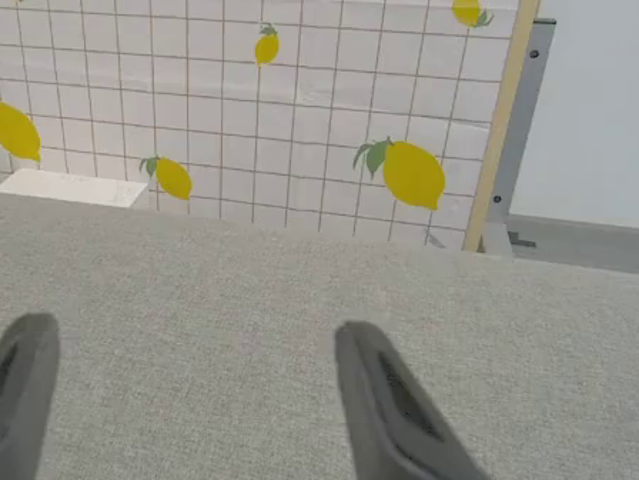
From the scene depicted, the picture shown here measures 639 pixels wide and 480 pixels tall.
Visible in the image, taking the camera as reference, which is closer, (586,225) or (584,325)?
(584,325)

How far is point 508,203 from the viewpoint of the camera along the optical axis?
109.9 centimetres

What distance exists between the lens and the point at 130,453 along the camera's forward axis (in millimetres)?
280

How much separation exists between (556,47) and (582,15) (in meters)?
0.048

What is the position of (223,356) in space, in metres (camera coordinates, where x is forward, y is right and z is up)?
(0.341, -0.046, -0.057)

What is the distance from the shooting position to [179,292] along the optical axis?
0.389 meters

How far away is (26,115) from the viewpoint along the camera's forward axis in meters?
0.985

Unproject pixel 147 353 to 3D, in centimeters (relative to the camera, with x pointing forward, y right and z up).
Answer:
(33.5, -8.3, -5.6)

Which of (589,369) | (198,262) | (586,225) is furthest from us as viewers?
(586,225)

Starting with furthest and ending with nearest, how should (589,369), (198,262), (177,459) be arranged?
(198,262) → (589,369) → (177,459)

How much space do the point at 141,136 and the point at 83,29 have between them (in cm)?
16.4

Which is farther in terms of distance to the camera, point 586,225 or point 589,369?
point 586,225

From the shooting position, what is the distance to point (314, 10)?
877mm

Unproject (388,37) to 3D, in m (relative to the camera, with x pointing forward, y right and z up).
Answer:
(0.883, 0.078, 0.239)

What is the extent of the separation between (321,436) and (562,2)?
85.7 centimetres

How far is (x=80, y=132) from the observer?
98.9 cm

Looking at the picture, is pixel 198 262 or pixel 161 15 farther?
pixel 161 15

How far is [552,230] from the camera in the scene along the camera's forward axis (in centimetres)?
116.6

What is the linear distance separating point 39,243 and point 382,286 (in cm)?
21.2

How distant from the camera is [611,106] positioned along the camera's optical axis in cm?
106.5

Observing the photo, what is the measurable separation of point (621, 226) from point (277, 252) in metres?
0.840

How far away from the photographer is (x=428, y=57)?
89.0 centimetres

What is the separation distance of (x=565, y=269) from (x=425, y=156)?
498 millimetres
